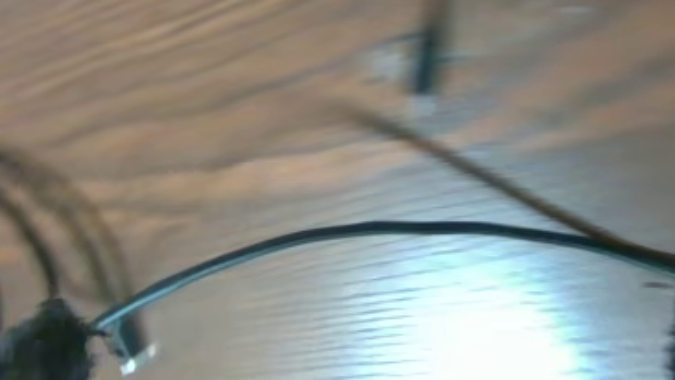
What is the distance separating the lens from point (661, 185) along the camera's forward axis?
19.8 cm

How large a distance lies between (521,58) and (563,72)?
1.5 centimetres

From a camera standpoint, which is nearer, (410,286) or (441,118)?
(441,118)

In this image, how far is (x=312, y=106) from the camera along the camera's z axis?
0.242 m

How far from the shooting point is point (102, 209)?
0.983 ft

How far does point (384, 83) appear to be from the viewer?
0.745ft

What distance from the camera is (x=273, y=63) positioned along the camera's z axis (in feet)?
0.799

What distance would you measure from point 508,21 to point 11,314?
1.001 ft

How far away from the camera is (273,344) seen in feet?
0.913

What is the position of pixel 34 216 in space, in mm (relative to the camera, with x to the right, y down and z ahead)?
(-157, 13, 319)

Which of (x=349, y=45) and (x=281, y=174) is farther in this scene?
(x=281, y=174)

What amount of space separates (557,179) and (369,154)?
0.235 feet

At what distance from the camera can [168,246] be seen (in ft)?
0.946

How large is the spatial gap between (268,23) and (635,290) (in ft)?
0.563

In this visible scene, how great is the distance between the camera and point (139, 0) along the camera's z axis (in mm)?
262

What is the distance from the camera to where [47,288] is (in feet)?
1.077

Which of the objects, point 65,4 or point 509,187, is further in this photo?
point 65,4

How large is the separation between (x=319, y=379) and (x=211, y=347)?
56 millimetres

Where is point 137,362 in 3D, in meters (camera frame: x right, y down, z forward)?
(-0.100, 0.086, 0.314)

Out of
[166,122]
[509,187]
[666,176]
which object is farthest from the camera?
[166,122]

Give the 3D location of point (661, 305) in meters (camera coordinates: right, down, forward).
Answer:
(0.114, 0.040, 0.208)

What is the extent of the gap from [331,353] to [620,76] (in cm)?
16.3

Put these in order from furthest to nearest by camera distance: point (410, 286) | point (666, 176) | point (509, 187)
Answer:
point (410, 286) > point (509, 187) > point (666, 176)
